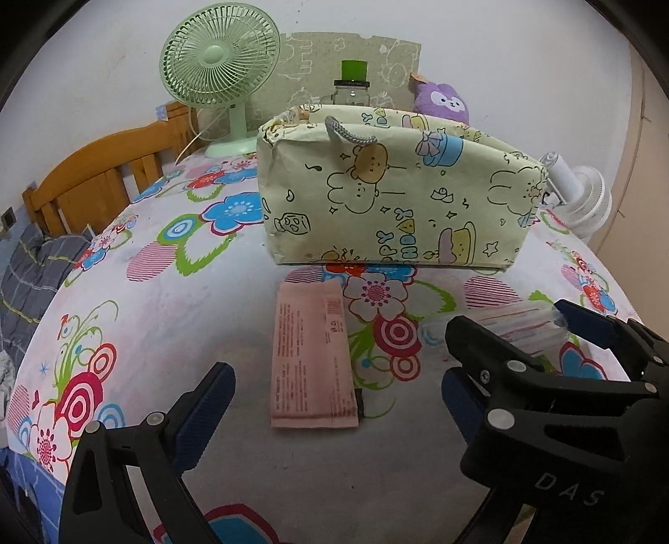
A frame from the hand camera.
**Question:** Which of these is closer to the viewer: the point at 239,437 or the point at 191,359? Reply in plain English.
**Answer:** the point at 239,437

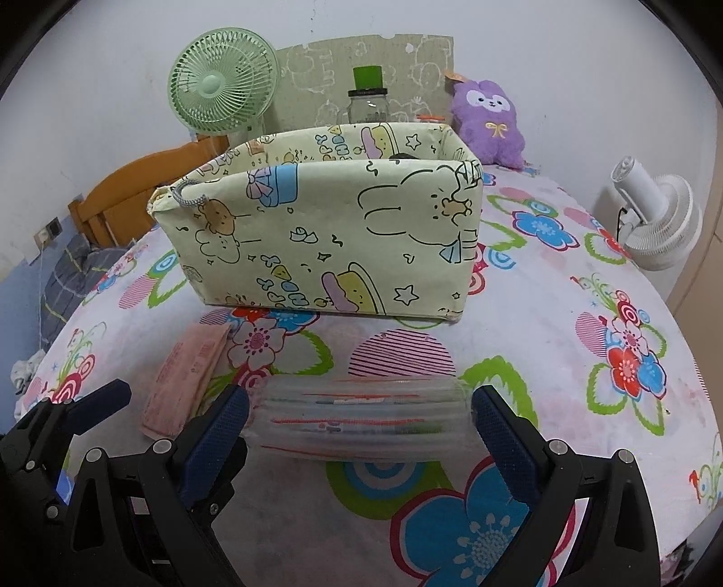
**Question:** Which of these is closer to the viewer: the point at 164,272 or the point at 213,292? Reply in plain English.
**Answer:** the point at 213,292

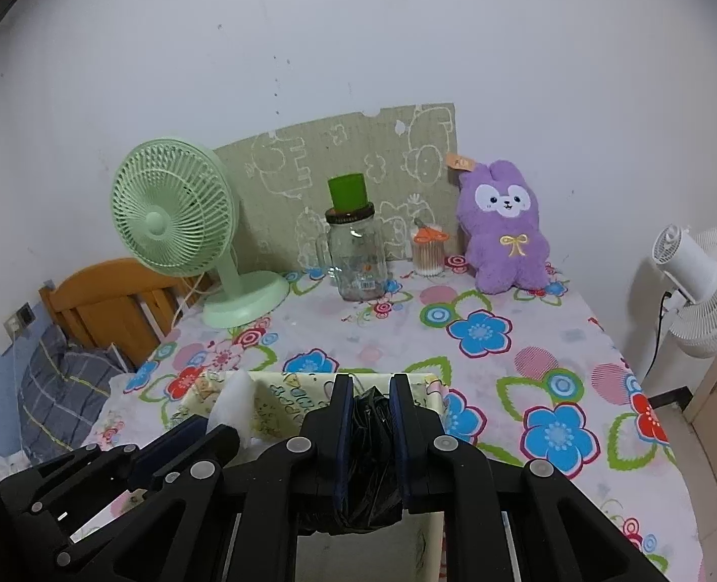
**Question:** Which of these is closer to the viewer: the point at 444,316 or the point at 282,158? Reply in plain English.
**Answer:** the point at 444,316

